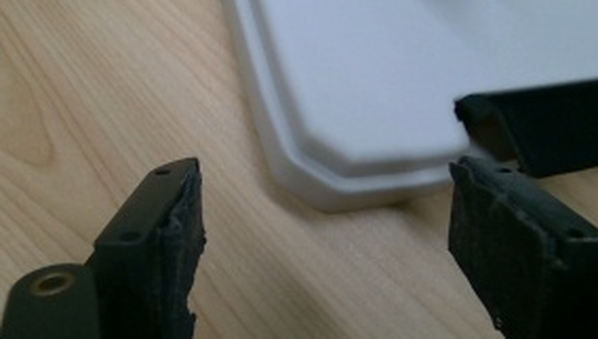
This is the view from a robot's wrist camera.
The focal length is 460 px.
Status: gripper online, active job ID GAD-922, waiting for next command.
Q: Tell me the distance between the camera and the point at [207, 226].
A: ~5.8 inches
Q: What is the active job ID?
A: GAD-922
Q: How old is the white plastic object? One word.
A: Unknown
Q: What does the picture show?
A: A white plastic object with a dark strap-like piece on it rests on a light wood-grain surface, with two black gripper fingers in the foreground.
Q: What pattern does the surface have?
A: It has a light wood-grain pattern.
